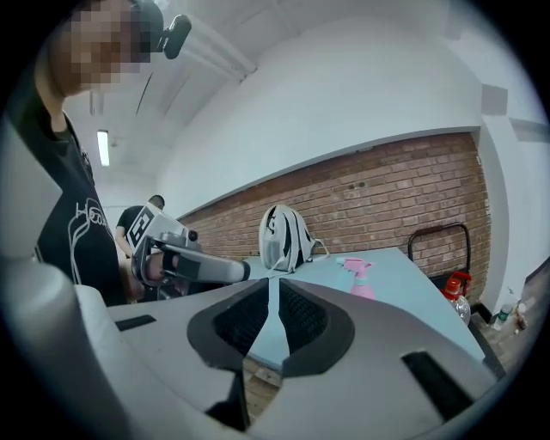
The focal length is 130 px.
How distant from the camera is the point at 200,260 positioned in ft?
0.434

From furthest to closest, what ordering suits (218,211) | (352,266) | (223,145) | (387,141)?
(218,211) > (223,145) > (387,141) > (352,266)

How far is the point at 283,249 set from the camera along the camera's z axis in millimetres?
705

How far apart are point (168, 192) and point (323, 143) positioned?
3.019 meters

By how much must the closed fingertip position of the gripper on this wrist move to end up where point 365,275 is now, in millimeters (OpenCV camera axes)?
(206, 75, 133)

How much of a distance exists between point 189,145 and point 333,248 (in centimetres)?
246.4

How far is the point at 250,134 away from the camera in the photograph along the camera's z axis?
3.508 ft

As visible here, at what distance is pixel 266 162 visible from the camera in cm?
99.4

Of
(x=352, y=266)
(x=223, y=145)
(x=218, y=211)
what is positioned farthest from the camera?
(x=218, y=211)

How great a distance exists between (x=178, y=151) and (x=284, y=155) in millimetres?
2378

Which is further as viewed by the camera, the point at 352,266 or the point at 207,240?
the point at 207,240

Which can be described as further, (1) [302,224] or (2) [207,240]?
(2) [207,240]

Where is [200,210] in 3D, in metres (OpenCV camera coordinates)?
(-1.124, -0.097, 1.794)

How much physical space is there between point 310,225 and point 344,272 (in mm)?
459

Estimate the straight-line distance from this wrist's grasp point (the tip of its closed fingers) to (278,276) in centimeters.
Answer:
65.1

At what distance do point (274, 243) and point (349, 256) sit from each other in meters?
0.503

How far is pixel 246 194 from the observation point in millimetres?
1301

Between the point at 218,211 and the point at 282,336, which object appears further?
the point at 218,211

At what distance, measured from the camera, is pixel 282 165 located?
3.040 feet

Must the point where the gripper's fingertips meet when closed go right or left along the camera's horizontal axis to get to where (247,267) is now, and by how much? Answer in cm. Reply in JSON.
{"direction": "left", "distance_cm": 2.5}

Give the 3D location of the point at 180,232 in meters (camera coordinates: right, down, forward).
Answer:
(-0.162, 0.026, 0.193)

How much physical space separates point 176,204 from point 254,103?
2.101 metres

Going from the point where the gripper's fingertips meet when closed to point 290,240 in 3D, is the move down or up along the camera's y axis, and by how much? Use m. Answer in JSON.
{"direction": "down", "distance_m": 0.079}

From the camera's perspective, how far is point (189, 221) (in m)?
2.023

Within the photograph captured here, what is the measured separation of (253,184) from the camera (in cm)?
113.7

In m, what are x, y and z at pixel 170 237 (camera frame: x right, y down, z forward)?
(-0.156, 0.030, 0.161)

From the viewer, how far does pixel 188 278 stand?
0.128 meters
